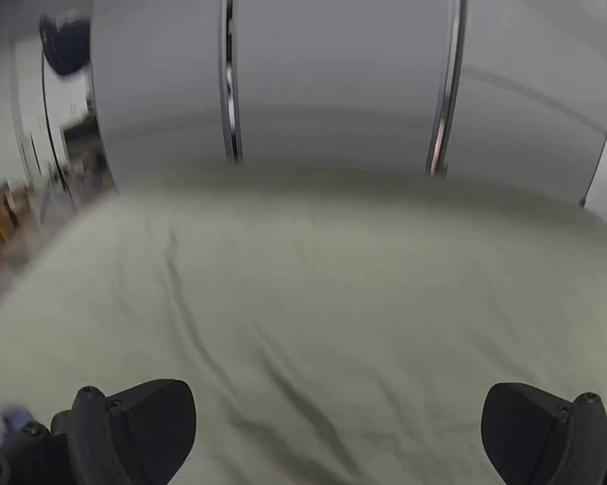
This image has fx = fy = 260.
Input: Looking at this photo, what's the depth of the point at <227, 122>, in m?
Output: 1.177
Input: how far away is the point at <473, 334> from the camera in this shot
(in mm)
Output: 271
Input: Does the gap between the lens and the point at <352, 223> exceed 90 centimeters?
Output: No.
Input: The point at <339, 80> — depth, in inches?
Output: 39.6
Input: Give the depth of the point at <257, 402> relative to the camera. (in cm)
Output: 22.8
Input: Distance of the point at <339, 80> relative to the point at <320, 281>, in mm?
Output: 1019
